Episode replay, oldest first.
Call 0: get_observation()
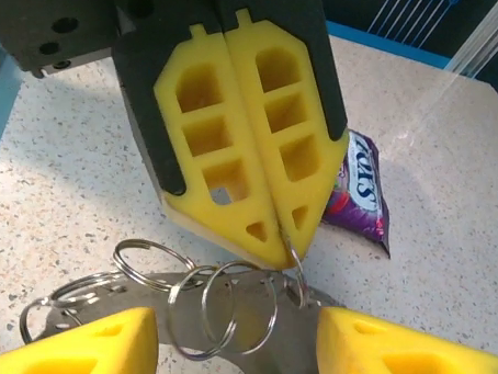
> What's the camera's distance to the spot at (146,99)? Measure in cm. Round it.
10 cm
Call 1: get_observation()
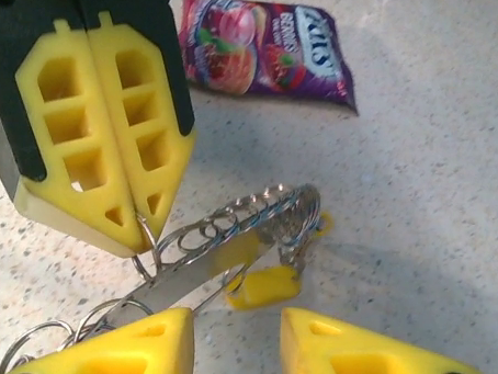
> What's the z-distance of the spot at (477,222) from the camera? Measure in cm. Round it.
33 cm
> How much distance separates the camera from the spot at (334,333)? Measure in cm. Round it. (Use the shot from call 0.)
8 cm
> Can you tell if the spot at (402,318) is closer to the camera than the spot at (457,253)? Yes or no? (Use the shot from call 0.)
yes
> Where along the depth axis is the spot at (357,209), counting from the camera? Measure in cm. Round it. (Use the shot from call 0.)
35 cm
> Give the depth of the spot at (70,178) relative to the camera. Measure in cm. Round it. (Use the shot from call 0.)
29 cm
